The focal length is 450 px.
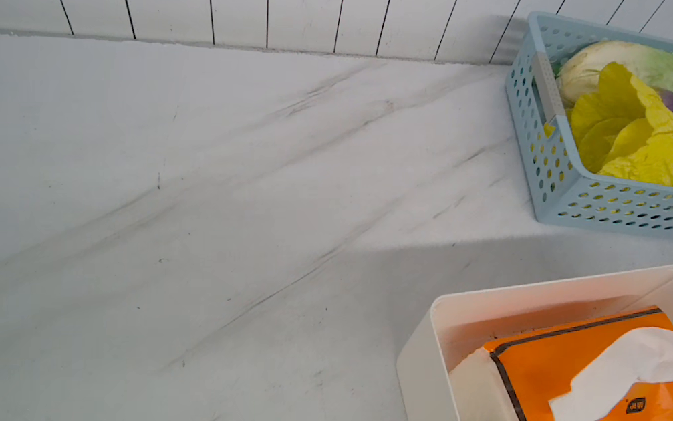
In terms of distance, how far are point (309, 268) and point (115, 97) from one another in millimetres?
235

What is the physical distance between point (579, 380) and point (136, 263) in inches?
12.17

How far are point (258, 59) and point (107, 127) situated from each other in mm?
163

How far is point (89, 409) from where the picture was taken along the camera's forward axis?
0.292 metres

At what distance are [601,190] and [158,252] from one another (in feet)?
1.212

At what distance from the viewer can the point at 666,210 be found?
401 millimetres

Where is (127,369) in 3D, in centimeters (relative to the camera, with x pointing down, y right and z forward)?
(10.1, -13.9, 30.8)

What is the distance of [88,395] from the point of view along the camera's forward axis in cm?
29.6

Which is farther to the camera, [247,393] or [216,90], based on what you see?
[216,90]

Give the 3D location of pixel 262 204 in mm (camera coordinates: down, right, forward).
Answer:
(-4, -62, 393)

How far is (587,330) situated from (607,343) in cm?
1.3

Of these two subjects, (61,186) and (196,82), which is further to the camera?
(196,82)

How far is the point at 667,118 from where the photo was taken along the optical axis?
37.7 cm

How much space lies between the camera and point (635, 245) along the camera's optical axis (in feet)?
1.443

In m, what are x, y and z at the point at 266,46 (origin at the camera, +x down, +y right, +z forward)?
(-0.172, -0.076, 0.519)

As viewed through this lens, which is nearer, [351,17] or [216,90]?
[216,90]

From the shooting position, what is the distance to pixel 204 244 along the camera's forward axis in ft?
1.195

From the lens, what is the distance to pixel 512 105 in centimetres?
50.1

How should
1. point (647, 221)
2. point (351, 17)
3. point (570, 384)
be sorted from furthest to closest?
point (351, 17) > point (647, 221) > point (570, 384)

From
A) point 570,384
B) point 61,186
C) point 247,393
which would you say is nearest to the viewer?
point 570,384

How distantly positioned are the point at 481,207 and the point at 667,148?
6.30 inches

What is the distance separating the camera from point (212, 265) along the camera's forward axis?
14.00 inches

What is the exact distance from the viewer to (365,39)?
0.532m
